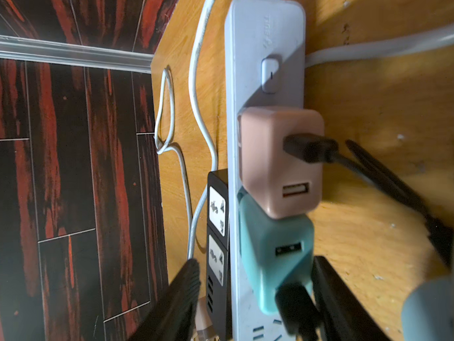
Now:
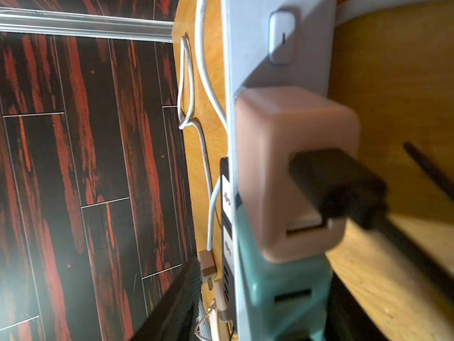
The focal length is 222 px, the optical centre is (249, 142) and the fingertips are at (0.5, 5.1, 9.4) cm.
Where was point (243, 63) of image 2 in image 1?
[243, 92]
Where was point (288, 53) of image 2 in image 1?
[275, 85]
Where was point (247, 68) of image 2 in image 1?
[246, 95]
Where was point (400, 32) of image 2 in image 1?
[338, 76]
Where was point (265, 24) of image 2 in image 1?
[258, 66]
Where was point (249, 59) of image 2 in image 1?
[247, 89]
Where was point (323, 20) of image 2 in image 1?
[297, 64]
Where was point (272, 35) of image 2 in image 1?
[263, 73]
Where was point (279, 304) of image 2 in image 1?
[278, 257]
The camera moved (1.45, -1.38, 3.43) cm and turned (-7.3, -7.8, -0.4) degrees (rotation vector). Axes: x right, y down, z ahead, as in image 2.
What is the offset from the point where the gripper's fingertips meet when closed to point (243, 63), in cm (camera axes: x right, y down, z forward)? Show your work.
In image 1: (243, 92)
Lens distortion: small
Corrected for the turn = (243, 92) rotated by (7.3, 7.8, 0.4) degrees = (274, 61)
Parallax in x = 274 - 243 = 31 px
Pixels from centre = 274 - 249 = 25 px
Depth = (focal length · move right - pixels from centre · move ahead) / parallax = (222 · 1.45 - 25 · 3.43) / 31 = (321.9 - 85.75) / 31 = 236.15 / 31 = 7.6 cm
Right of the camera ≈ -0.2 cm
Down from the camera ≈ -2.5 cm
From the fingertips = (right, down, depth) - fingertips = (-0.2, -2.5, 7.6) - (0.5, 5.1, 9.4) = (-0.7, -7.6, -1.8) cm
Is that point where the fingertips would close? no
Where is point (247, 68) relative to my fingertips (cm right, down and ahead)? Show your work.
In image 1: (246, 95)
Lens distortion: small
Corrected for the turn = (246, 95) rotated by (7.3, 7.8, 0.4) degrees = (277, 64)
Parallax in x = 277 - 247 = 30 px
Pixels from centre = 277 - 249 = 28 px
Depth = (focal length · move right - pixels from centre · move ahead) / parallax = (222 · 1.45 - 28 · 3.43) / 30 = (321.9 - 96.04) / 30 = 225.86 / 30 = 7.5 cm
Right of the camera ≈ -0.1 cm
Down from the camera ≈ -2.3 cm
From the fingertips = (right, down, depth) - fingertips = (-0.1, -2.3, 7.5) - (0.5, 5.1, 9.4) = (-0.6, -7.4, -1.9) cm
Is that point where the fingertips would close? no
